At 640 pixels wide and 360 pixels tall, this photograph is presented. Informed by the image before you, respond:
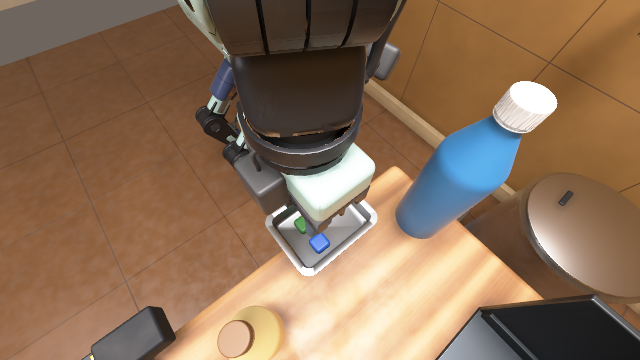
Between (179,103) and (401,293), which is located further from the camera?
(179,103)

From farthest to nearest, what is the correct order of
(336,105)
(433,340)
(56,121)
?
1. (56,121)
2. (433,340)
3. (336,105)

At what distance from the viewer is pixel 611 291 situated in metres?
0.63

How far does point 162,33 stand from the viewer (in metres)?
1.85

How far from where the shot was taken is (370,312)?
33.3cm

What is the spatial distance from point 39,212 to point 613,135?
88.51 inches

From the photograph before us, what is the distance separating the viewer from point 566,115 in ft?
2.95

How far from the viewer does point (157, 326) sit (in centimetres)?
26.7

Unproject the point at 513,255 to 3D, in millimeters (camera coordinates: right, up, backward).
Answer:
(563, -220, -769)

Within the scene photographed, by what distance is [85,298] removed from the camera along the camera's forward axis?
1.03m

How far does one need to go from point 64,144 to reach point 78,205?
0.41 meters

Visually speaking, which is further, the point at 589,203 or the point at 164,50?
the point at 164,50

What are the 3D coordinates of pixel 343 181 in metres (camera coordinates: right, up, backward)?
(0.014, -0.001, -0.156)

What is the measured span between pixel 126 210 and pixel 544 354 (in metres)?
1.47

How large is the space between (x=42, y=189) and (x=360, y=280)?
1647mm

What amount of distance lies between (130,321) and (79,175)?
1.44 m

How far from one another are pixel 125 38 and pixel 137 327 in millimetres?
2238

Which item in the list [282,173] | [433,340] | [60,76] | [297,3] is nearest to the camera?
[297,3]

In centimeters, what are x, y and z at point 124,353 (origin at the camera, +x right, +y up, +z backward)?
(-18.8, -16.7, -25.4)

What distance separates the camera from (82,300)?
1.03 metres

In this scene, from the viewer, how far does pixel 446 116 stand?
1288 millimetres

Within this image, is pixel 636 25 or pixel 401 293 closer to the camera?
pixel 401 293

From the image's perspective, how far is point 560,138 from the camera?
37.50 inches
